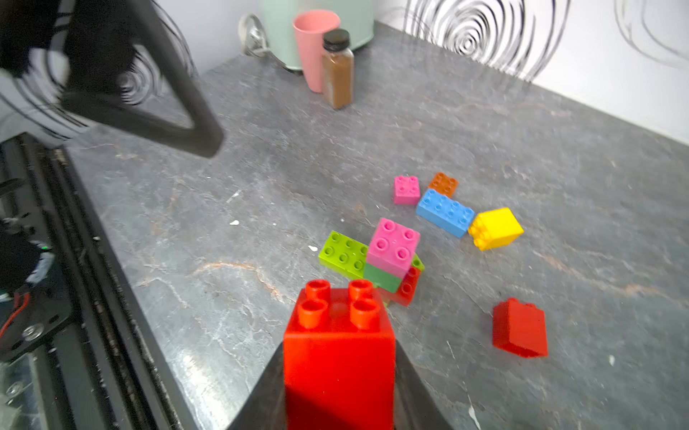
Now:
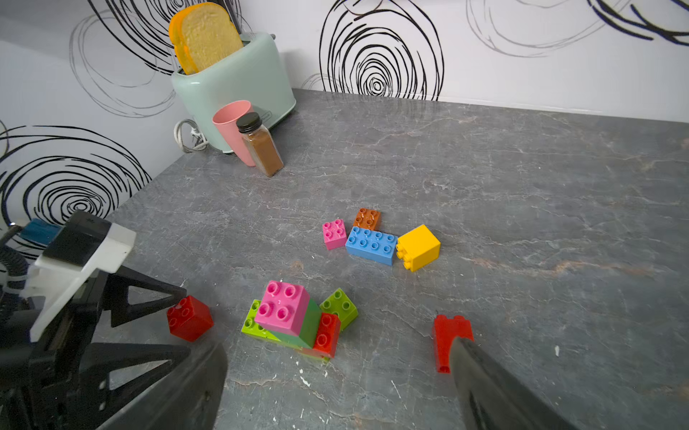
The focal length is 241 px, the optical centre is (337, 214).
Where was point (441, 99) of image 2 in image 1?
[536, 82]
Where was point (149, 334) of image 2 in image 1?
[202, 231]
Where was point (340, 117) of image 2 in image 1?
[419, 67]
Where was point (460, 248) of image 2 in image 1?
[532, 242]
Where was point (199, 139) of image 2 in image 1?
[258, 43]
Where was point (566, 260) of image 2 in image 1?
[638, 284]
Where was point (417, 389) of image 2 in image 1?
[472, 355]
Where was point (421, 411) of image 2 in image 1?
[472, 374]
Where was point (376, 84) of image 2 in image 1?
[467, 41]
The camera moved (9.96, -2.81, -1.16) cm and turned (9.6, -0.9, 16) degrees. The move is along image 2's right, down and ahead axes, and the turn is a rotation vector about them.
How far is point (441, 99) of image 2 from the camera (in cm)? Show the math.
Match in image 1: (536, 82)
Lens distortion: small, but non-square pixels can throw off triangulation
Estimated depth ≈ 51.4 cm
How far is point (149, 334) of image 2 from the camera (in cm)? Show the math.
Match in image 1: (202, 231)
Lens distortion: small, but non-square pixels can throw off triangulation
Estimated depth ≈ 32.8 cm
